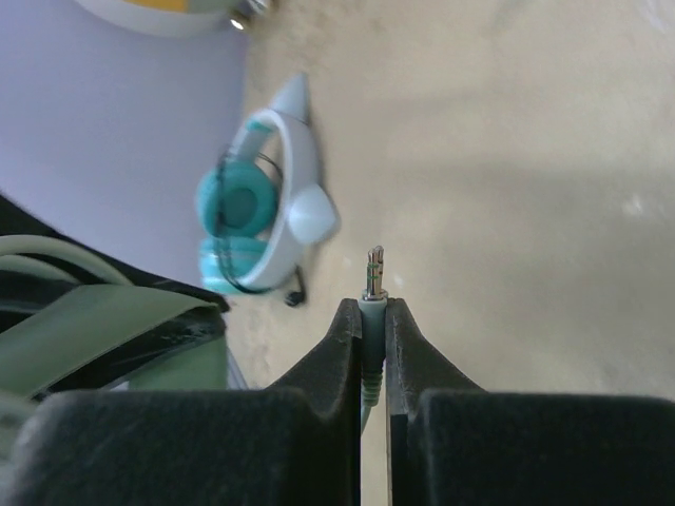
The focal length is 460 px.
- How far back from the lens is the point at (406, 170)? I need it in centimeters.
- 26.6cm.
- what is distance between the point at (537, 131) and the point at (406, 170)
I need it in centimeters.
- 9.7cm.
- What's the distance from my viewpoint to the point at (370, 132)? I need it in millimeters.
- 310mm.
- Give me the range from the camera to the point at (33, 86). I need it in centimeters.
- 62.4cm.
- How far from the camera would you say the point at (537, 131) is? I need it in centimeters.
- 17.8cm.
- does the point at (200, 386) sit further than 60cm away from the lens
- No.
